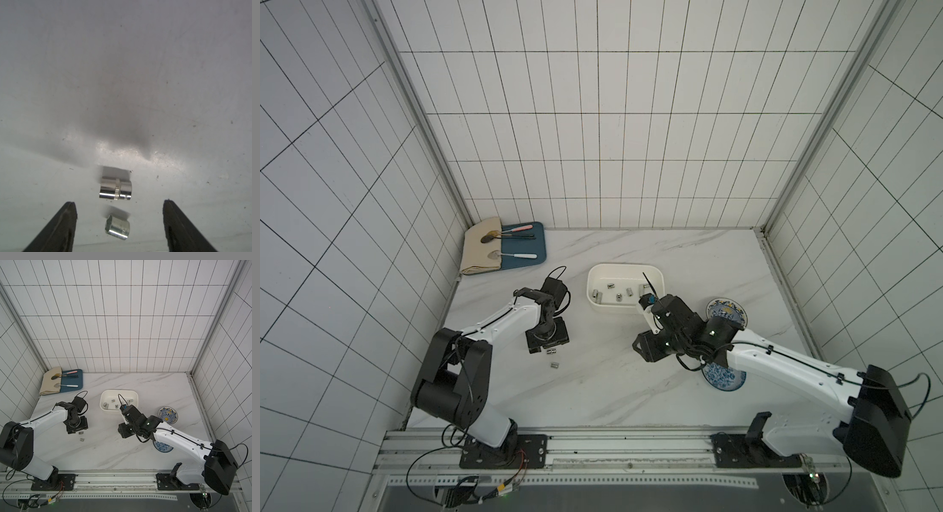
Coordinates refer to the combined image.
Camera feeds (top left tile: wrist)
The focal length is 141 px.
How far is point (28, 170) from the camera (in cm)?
11.8
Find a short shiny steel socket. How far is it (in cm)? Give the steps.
Pixel: (117, 226)
Edge pixels: (106, 222), (129, 231)
Apparent size = sqrt((129 - 106)**2 + (231 - 222)**2) = 25 px
Physical size ~ 2.4 cm
Depth = focal length * physical size / apparent size = 141 * 2.4 / 25 = 13.5 cm
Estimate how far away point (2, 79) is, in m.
0.091
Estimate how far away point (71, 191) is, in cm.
12.9
